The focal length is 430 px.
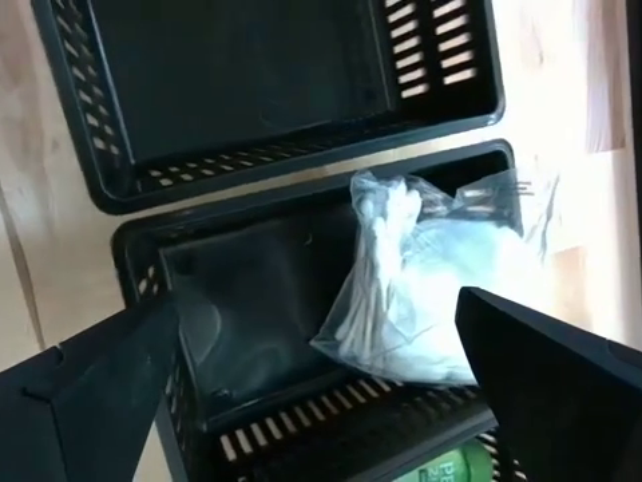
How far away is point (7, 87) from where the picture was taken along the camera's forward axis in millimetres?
149

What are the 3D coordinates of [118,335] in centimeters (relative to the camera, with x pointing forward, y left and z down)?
(7.5, 3.6, 1.7)

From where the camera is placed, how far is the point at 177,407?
0.470ft

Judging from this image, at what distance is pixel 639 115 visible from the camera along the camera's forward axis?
11.98 inches

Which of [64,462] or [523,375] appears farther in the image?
[523,375]

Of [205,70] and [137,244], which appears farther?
[205,70]

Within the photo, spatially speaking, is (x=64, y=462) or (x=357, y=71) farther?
(x=357, y=71)

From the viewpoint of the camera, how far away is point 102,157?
0.130 metres

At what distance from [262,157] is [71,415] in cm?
11.7

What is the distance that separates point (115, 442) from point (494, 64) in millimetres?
180

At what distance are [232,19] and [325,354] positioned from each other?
15.8 cm

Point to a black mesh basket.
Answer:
[162, 289]

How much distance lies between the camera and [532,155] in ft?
0.899

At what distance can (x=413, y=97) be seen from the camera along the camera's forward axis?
0.207 meters

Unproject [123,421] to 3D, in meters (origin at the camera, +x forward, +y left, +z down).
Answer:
(0.075, 0.035, 0.032)

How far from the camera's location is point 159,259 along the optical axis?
0.174 m

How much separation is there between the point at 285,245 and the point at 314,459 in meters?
0.091

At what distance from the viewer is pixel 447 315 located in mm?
172
